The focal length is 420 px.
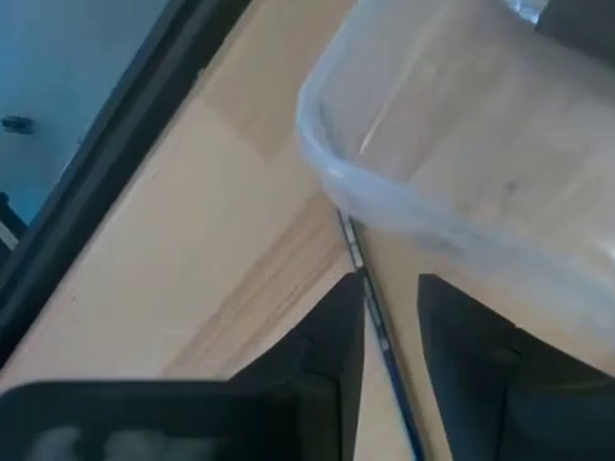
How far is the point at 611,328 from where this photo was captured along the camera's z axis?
12.8 cm

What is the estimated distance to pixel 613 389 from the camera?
0.04m

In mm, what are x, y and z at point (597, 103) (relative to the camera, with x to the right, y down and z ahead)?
(92, -40, 122)

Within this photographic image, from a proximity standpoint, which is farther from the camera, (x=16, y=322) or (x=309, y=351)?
(x=16, y=322)

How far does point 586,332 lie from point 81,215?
0.21 meters

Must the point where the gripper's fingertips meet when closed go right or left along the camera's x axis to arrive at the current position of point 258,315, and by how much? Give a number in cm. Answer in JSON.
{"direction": "left", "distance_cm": 4.1}

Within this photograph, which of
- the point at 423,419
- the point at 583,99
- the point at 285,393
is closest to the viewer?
the point at 285,393

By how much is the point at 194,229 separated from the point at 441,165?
0.10m

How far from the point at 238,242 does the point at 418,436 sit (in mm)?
103

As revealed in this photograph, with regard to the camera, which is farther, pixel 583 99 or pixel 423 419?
pixel 423 419

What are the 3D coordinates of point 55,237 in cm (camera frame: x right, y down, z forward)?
(-11.2, 0.3, 19.6)

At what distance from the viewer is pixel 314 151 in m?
0.16

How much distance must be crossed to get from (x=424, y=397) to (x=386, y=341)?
1.01 inches

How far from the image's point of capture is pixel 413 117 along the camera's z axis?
144 millimetres

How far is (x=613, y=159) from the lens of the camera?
0.400ft

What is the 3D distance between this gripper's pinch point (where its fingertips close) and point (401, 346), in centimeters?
5.4

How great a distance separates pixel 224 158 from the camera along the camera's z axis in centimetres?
17.0

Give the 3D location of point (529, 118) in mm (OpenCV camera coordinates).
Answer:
(74, -37, 130)

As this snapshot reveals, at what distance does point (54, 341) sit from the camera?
21.2 centimetres

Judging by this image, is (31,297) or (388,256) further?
(31,297)

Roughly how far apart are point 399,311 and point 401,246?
0.03m

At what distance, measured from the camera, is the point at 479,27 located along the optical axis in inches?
5.24

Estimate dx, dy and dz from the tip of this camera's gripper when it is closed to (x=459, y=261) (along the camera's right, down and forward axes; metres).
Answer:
(0.033, -0.007, 0.036)

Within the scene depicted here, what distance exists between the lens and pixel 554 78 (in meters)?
0.13

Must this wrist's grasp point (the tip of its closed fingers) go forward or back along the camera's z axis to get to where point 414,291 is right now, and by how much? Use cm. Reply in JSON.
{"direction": "forward", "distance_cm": 4.2}

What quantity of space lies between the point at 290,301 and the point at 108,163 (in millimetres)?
98

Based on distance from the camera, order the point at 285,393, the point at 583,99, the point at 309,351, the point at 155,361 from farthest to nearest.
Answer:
1. the point at 155,361
2. the point at 583,99
3. the point at 309,351
4. the point at 285,393
